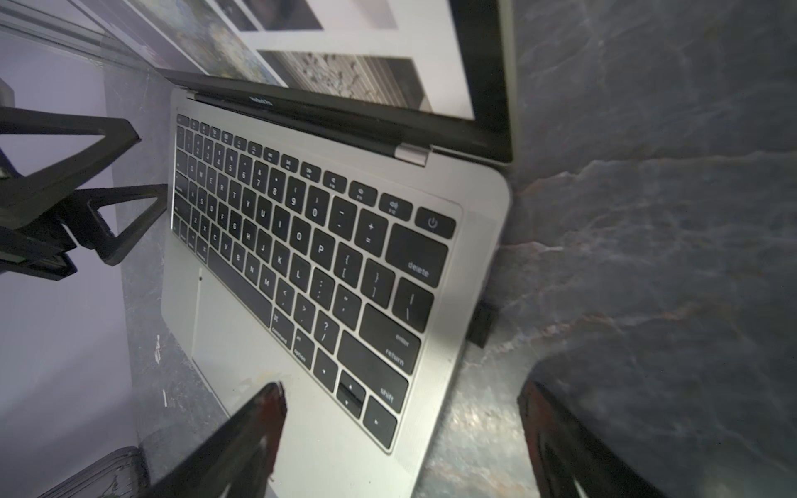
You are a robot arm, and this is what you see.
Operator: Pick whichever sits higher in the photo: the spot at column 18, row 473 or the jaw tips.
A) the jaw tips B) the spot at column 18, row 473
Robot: A) the jaw tips
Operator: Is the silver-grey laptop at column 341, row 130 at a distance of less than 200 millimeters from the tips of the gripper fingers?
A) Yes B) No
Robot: A) Yes
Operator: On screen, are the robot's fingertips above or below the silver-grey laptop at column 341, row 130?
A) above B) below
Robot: B) below
